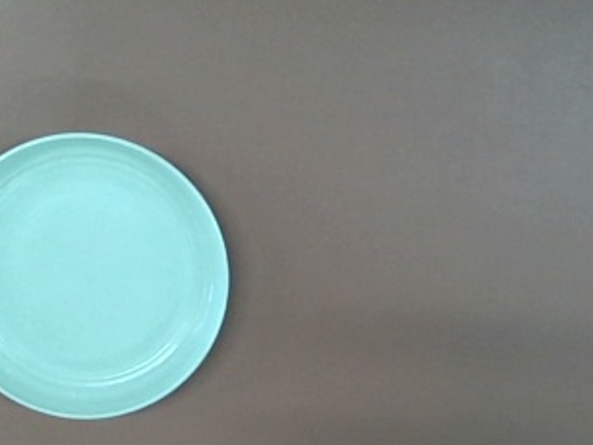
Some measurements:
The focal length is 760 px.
**Question:** Guess how far pixel (508, 0) is from the lens. Use mm.
**Answer:** That's 551 mm.

**Question:** Less than 1000 mm between the lens and the green plate at (84, 274)? Yes or no?
**Answer:** yes

**Question:** So is pixel (324, 166) further from the camera than 900 mm, would you say? Yes or no?
**Answer:** no

**Question:** Range to pixel (474, 137) in mm?
**Answer:** That's 557 mm.

**Question:** Could you tell me how far apart pixel (574, 270) and pixel (355, 412) really are in mm?
**Answer:** I'd say 188 mm.

**Question:** how far between pixel (474, 137) and the green plate at (84, 274)
Use mm.
**Answer:** I get 288 mm.

